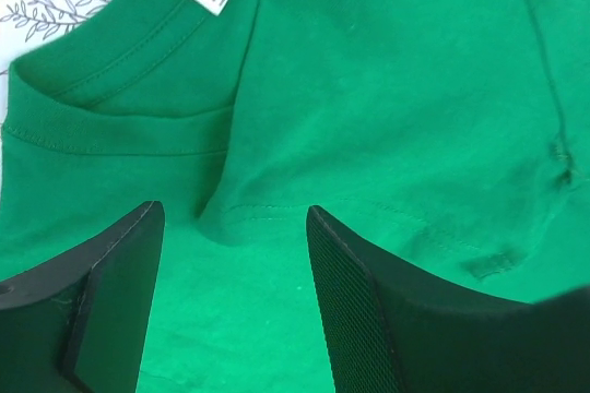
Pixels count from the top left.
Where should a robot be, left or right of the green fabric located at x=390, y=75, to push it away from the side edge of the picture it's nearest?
right
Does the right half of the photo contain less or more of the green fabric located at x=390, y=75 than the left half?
more
